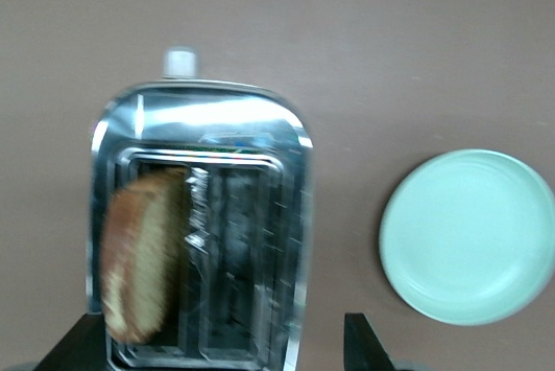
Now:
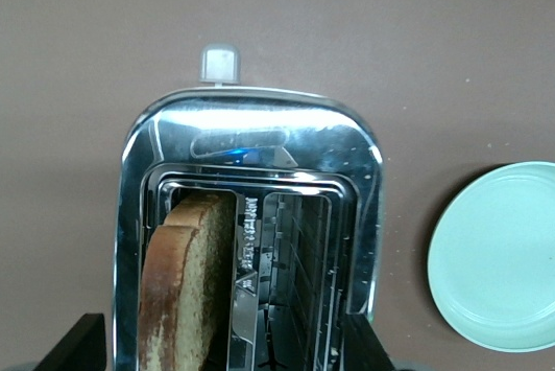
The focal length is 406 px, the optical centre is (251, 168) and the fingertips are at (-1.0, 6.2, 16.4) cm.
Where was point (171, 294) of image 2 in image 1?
[129, 241]
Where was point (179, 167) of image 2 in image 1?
[141, 145]
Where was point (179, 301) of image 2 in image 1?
[137, 249]
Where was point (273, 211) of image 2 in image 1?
[221, 184]
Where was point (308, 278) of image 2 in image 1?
[252, 240]
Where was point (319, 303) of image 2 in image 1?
[262, 260]
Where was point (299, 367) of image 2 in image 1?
[248, 319]
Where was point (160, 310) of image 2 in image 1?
[119, 253]
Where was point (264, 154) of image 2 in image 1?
[209, 133]
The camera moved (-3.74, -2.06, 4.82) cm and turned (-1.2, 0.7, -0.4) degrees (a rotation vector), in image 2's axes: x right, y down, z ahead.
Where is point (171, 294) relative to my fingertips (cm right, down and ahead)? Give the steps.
Same point in image 1: (129, 241)
Lens distortion: small
With the camera's turn undone = (129, 241) rotated by (1.2, -0.7, 0.4) degrees = (124, 232)
Disparity in y = 232 − 294 = -62 px
Pixels from centre = 232 − 168 = 64 px
Depth = (focal length × move down − pixels from centre × move ahead) / disparity = (406 × (-2.06) − 64 × 4.82) / (-62) = (-836.36 − 308.48) / (-62) = -1144.84 / (-62) = 18.5 cm
Right of the camera = (x − centre x) × depth / focal length = (171 − 251) × 18.5 / 406 = -3.6 cm
Down from the camera = (y − centre y) × depth / focal length = (294 − 168) × 18.5 / 406 = 5.7 cm
From the fingertips = (right, down, depth) − fingertips = (-3.6, 5.7, 18.5) − (-1.0, 6.2, 16.4) = (-2.6, -0.5, 2.1) cm
Between the fingers? no
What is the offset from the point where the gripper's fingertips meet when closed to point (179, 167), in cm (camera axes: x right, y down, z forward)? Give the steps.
Same point in image 1: (141, 145)
Lens distortion: small
With the camera's turn undone = (141, 145) rotated by (1.2, -0.7, 0.4) degrees = (136, 136)
Disparity in x = 136 − 179 = -43 px
Pixels from centre = 136 − 251 = -115 px
Depth = (focal length × move right − pixels from centre × move ahead) / disparity = (406 × (-3.74) − (-115) × 4.82) / (-43) = (-1518.44 − (-554.3)) / (-43) = -964.14 / (-43) = 22.4 cm
Right of the camera = (x − centre x) × depth / focal length = (179 − 251) × 22.4 / 406 = -4.0 cm
Down from the camera = (y − centre y) × depth / focal length = (167 − 168) × 22.4 / 406 = -0.1 cm
From the fingertips = (right, down, depth) − fingertips = (-4.0, -0.1, 22.4) − (-1.0, 6.2, 16.4) = (-3.0, -6.3, 6.0) cm
Between the fingers? no
